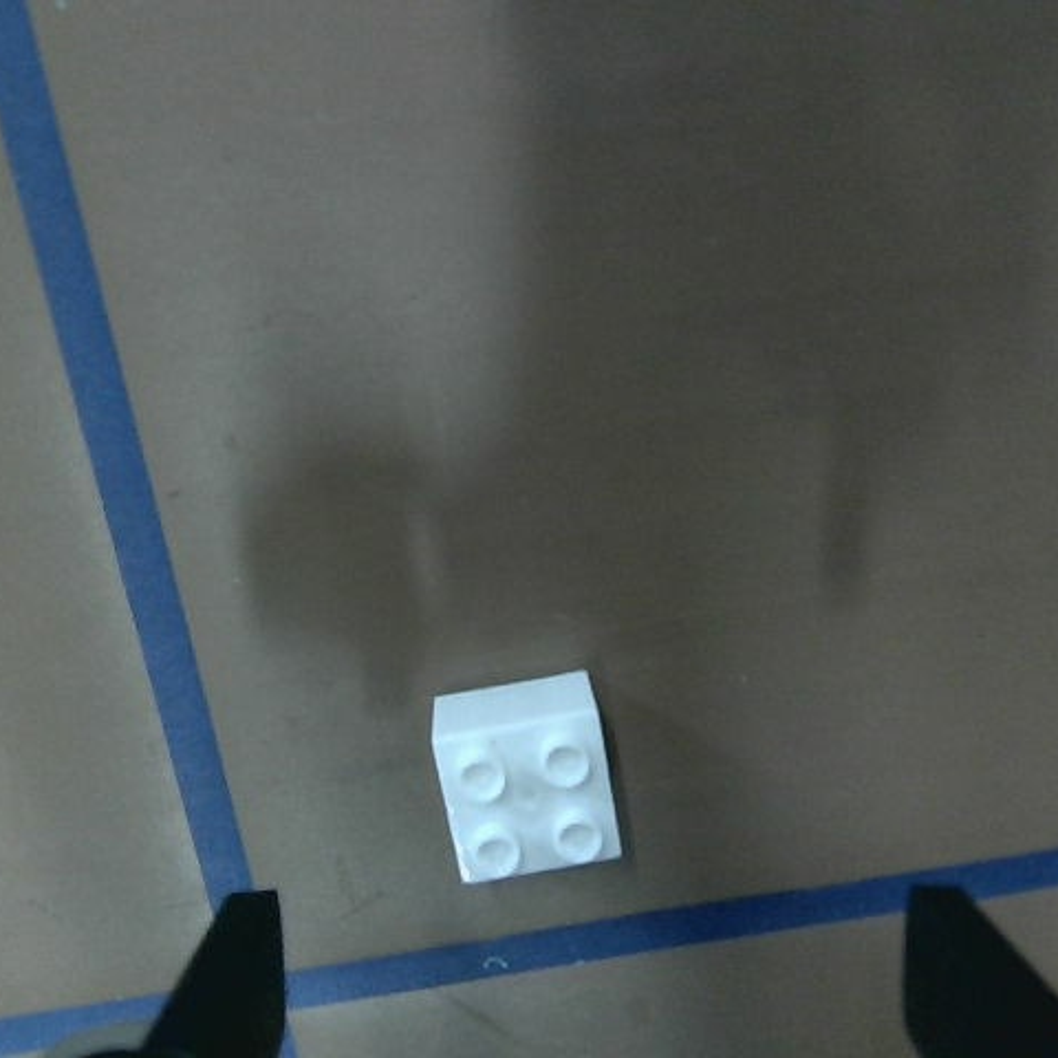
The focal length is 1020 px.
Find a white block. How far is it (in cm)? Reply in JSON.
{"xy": [521, 750], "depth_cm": 19.3}
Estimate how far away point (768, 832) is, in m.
0.221
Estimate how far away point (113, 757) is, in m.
0.209
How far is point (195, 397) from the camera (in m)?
0.190
